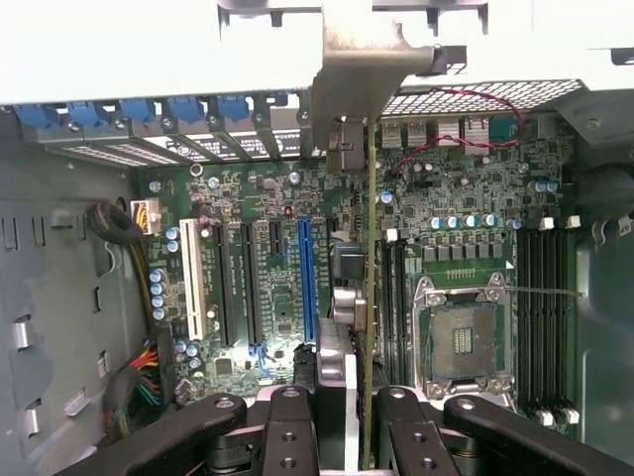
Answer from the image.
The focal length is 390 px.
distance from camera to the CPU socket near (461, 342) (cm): 30
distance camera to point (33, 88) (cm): 13
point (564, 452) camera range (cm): 8
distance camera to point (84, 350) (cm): 21
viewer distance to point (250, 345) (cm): 29
